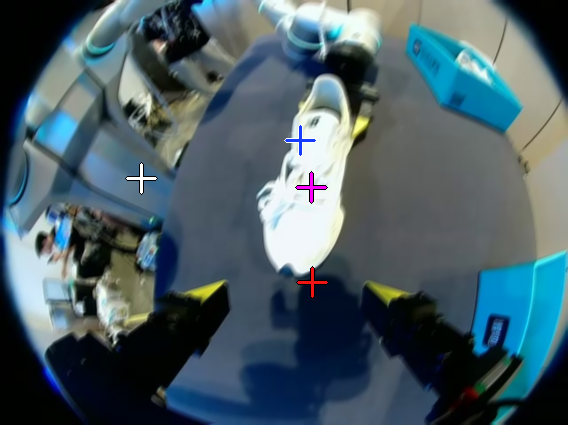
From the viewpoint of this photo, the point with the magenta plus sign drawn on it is 227 mm away.
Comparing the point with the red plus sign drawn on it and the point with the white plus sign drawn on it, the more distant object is the point with the white plus sign drawn on it.
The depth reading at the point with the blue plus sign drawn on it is 258 mm.
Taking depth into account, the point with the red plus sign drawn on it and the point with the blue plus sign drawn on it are 210 mm apart.
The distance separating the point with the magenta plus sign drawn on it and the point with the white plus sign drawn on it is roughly 628 mm.
